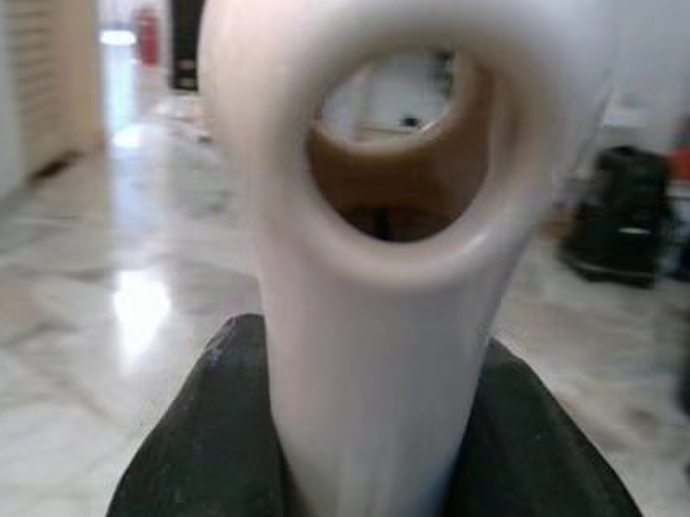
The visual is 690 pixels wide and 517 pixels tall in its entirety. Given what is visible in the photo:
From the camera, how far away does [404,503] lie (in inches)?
2.68

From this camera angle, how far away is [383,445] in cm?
6.2

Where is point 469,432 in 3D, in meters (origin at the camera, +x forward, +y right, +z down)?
(0.072, 0.014, 0.019)

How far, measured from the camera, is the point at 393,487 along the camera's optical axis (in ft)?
0.22

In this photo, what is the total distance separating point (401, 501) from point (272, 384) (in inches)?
0.74

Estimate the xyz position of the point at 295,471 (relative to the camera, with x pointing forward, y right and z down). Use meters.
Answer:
(0.065, -0.005, 0.022)

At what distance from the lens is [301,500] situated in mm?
67

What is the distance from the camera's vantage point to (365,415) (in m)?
0.06

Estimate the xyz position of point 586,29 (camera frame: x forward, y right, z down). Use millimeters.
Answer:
(78, 28, -26)

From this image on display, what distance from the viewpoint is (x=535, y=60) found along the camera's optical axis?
7.6cm

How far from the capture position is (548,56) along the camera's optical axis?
7.7 cm

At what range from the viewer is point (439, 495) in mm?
71

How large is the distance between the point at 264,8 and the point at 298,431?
0.05 metres

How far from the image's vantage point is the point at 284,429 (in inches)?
2.54

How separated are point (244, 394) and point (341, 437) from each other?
0.01 m
